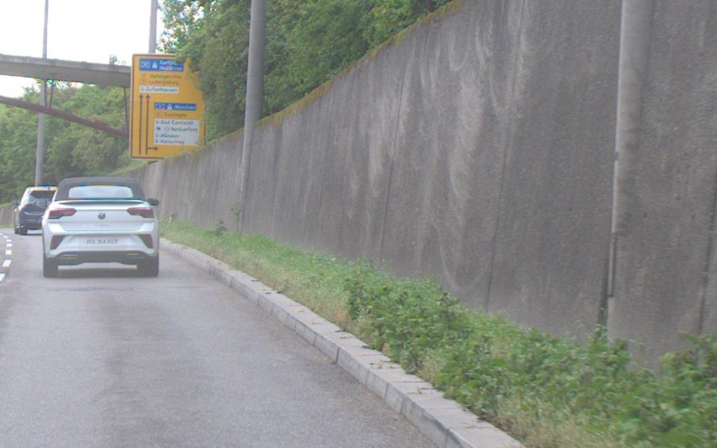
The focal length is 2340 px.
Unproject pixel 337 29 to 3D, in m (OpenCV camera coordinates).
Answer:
(-0.41, -3.77, 45.53)

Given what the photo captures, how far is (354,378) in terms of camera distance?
18.3 metres

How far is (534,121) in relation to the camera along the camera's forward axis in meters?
20.7

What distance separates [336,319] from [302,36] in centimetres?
3267

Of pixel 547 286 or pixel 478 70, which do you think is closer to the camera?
pixel 547 286

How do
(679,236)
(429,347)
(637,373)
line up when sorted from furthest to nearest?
1. (429,347)
2. (679,236)
3. (637,373)

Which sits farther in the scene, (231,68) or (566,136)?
(231,68)

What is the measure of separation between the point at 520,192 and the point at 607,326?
474cm

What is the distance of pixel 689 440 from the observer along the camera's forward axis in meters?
11.2

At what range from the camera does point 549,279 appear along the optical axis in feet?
62.7

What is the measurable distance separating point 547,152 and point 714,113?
560 centimetres

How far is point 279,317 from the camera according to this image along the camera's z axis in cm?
2615

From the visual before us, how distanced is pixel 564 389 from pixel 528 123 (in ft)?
26.9

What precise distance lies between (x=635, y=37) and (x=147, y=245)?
1828 centimetres

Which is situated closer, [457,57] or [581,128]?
[581,128]

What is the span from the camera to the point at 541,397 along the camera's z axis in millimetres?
13298

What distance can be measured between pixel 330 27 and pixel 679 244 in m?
30.2

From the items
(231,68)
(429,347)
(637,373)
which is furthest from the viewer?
(231,68)

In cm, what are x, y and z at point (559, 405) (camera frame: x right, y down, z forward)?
(107, 96, 1251)

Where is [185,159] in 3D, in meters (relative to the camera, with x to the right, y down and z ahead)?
(-5.63, -2.06, 75.91)

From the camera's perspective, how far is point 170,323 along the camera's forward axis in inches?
974

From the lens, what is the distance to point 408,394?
51.7 ft

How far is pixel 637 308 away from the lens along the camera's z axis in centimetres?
1588
